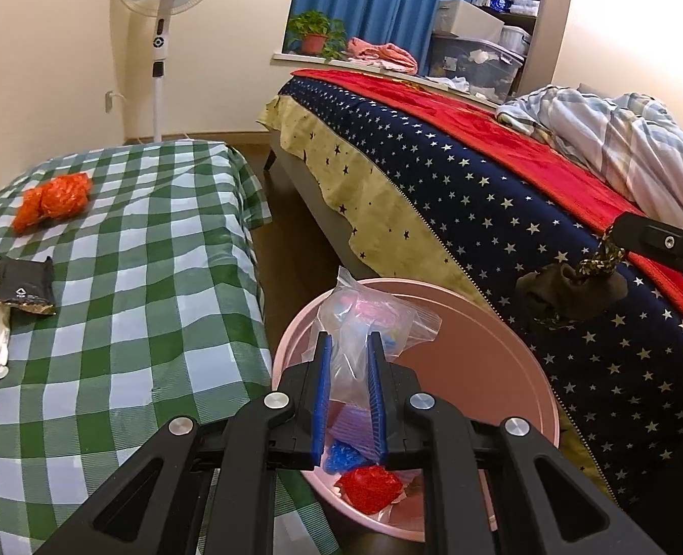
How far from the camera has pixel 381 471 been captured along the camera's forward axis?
1.190 feet

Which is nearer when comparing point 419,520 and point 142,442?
point 142,442

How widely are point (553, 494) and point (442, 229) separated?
1.116 ft

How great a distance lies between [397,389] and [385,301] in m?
0.07

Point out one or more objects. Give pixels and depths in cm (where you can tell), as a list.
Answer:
- clear plastic bag (366, 318)
- black packet (27, 285)
- green checked table (148, 288): 22.1 cm
- pink bin (527, 353): 26.2 cm
- red ball (371, 487): 34.7 cm

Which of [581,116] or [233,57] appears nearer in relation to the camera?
[581,116]

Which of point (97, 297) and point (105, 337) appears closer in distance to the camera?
point (105, 337)

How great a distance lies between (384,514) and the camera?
0.33m

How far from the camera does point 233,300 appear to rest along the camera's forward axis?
228 mm

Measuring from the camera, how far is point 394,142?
42.1 cm

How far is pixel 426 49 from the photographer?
190.6 centimetres

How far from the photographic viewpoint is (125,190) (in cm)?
33.7

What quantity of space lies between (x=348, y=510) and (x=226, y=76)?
1591mm

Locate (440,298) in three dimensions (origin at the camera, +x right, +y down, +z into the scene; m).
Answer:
(0.104, 0.022, 0.316)

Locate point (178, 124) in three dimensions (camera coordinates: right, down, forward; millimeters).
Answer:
(-796, -728, 1224)

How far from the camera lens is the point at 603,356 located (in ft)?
0.63

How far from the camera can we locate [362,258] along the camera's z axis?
0.50 m

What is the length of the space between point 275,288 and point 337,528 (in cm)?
66.2
